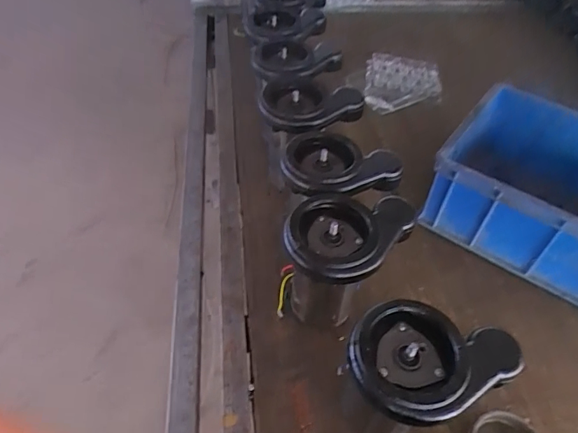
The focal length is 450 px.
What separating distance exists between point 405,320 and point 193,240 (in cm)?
39.7

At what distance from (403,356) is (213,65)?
3.778 feet

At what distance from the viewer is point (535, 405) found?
0.604 meters

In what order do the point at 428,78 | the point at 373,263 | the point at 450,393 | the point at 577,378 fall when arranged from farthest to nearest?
the point at 428,78, the point at 577,378, the point at 373,263, the point at 450,393

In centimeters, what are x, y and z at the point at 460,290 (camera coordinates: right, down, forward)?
(27.3, 11.7, 71.5)

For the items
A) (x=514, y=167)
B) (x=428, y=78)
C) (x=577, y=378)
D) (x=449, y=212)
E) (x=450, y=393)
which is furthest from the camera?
(x=428, y=78)

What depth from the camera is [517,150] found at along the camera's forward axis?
33.54 inches

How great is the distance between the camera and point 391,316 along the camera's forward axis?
18.71 inches

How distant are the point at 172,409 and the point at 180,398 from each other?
0.017 metres

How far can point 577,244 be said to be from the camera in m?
0.644

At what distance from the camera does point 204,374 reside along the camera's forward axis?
145.9 cm

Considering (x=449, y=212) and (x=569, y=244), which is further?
(x=449, y=212)

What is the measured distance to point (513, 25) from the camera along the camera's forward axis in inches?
51.55

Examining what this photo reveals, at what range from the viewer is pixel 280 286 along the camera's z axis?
0.681 meters

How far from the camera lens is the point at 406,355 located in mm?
449

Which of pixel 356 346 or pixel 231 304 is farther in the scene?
pixel 231 304

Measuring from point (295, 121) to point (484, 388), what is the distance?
447 mm

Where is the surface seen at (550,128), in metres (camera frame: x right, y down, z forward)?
(0.479, -0.162, 0.824)

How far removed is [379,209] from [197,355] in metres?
0.324

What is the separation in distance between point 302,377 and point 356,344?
0.622 ft

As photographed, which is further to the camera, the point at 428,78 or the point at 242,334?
the point at 428,78

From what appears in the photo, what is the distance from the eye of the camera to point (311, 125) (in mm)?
709

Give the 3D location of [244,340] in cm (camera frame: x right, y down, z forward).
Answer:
(-6.3, 17.4, 62.9)
